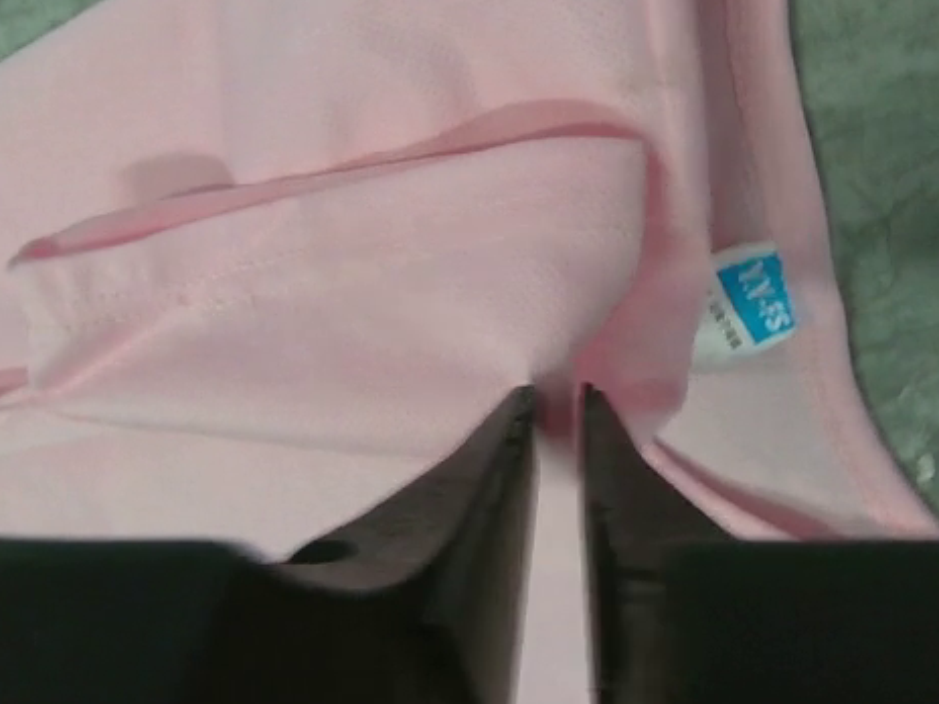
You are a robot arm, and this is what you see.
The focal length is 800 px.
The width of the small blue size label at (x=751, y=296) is 2.1 cm.
